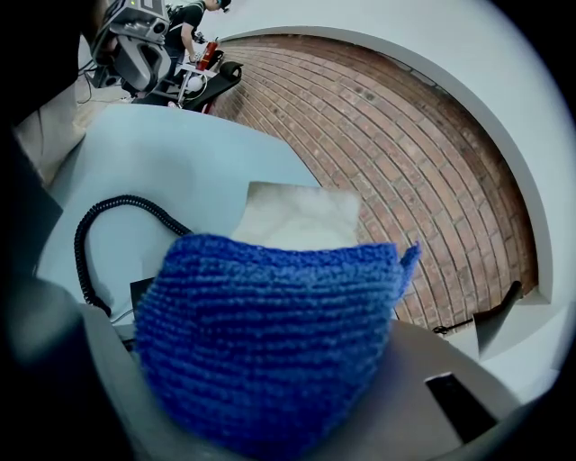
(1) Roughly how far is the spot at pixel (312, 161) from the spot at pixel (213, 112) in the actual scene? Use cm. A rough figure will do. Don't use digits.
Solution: one hundred eighty-nine centimetres
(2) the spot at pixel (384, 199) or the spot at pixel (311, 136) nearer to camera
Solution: the spot at pixel (384, 199)
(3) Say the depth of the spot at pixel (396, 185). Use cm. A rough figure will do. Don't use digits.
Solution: forty-one centimetres
